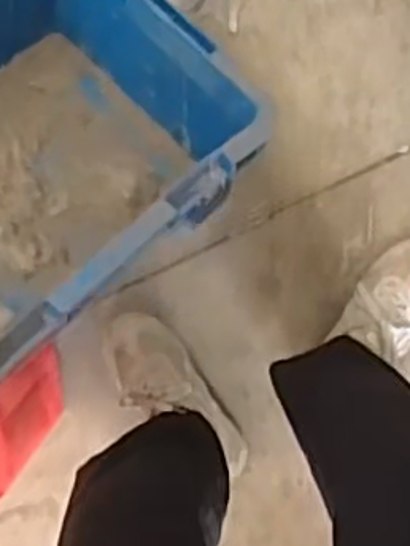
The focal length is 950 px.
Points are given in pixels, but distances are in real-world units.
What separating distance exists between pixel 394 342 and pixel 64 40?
0.596 m

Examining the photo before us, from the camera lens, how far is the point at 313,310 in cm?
124.4

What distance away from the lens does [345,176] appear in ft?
3.930

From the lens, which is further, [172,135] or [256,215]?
[256,215]

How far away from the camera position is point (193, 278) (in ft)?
4.129

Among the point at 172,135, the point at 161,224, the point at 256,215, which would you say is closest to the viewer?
the point at 161,224

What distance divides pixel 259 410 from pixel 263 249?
0.727 feet

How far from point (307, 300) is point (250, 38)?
0.344 metres

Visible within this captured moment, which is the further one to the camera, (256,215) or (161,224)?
(256,215)

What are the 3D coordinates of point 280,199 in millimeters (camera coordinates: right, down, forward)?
(97, -95, 1217)

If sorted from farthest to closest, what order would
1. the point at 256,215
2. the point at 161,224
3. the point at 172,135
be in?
the point at 256,215
the point at 172,135
the point at 161,224

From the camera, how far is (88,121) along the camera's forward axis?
77.8 cm

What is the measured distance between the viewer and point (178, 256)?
4.111 ft

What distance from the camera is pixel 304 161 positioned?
47.21 inches

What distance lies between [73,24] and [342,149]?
20.11 inches

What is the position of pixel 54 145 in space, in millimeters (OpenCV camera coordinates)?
(-120, -103, 763)

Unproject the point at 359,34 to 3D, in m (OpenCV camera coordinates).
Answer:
(0.194, -0.299, 1.166)

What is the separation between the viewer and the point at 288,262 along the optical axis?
4.041 feet

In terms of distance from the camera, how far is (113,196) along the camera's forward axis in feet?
2.389

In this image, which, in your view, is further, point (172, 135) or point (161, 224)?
point (172, 135)

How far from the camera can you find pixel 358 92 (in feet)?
3.851

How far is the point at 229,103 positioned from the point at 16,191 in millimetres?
173

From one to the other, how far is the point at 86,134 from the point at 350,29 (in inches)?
20.18
